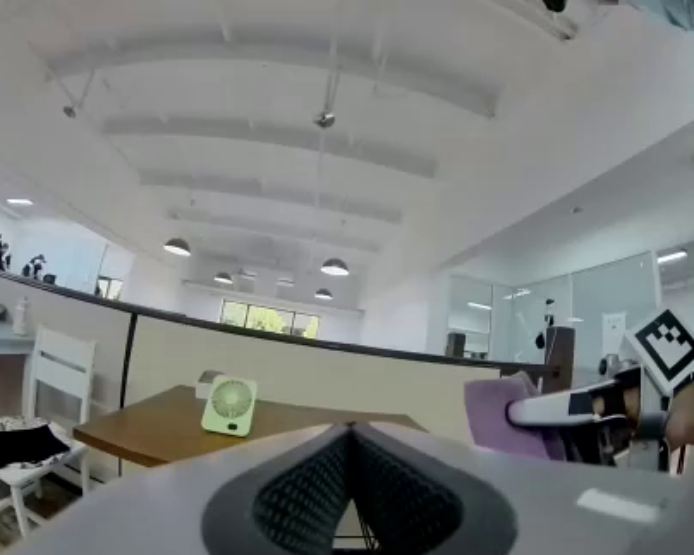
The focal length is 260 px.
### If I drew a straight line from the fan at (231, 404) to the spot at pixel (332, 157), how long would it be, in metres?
3.821m

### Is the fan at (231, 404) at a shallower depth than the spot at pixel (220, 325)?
yes

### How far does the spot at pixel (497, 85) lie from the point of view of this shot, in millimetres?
2209mm

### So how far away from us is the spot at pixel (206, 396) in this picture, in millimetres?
833mm

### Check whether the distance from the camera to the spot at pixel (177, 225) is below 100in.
no

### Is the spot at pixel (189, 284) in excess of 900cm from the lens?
no

